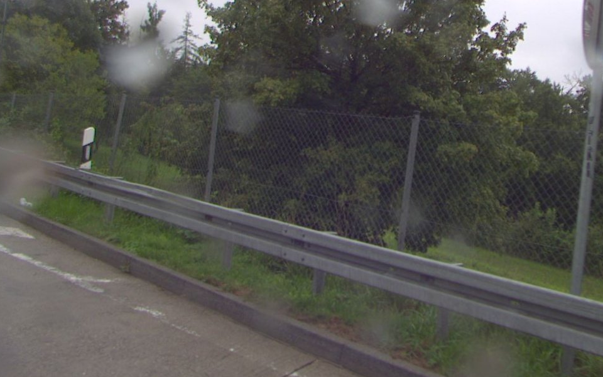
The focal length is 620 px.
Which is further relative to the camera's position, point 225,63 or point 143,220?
point 225,63

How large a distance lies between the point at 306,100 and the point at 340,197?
2.33 m

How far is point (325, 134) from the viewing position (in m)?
15.7

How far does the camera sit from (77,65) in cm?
3935

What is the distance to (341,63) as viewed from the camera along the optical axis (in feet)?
46.7

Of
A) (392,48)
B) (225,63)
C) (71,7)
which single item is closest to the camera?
(392,48)

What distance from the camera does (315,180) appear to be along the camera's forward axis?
12584 millimetres

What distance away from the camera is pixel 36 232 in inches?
326

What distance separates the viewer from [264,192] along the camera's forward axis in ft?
44.7

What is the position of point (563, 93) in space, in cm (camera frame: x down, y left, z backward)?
(-1045, -3021, -6908)

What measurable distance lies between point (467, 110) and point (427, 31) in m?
2.63

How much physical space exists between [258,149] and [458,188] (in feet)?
17.0

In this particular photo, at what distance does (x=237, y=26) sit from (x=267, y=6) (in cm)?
140

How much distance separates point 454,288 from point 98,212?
90.0 feet

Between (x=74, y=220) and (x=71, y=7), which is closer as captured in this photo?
(x=74, y=220)

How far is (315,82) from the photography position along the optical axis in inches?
507

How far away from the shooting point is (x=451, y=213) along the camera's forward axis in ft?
49.2

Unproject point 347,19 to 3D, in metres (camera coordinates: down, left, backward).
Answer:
(-3.93, -1.13, -14.71)

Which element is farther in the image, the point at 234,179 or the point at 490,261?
the point at 490,261

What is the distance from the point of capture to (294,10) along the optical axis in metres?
13.4

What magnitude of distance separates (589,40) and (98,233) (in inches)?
243

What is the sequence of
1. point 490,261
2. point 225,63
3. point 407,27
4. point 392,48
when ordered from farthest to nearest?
point 490,261 > point 225,63 > point 407,27 > point 392,48

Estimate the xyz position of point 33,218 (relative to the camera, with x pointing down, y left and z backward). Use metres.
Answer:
(0.37, 3.56, -8.57)
